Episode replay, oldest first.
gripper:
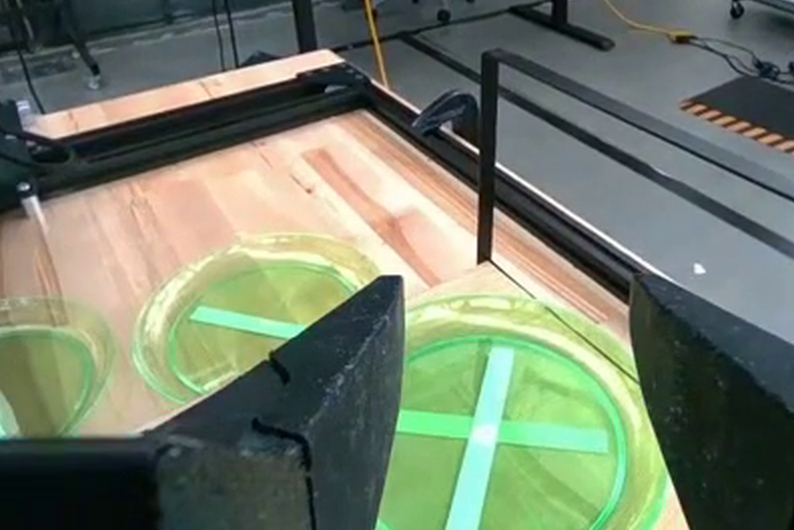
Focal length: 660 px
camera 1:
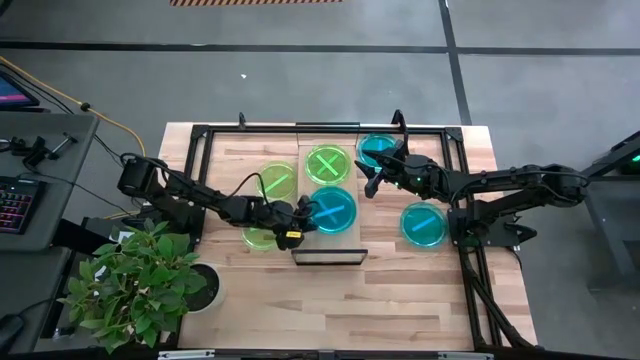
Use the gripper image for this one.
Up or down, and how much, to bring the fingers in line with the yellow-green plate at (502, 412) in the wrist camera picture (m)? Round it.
0.15 down
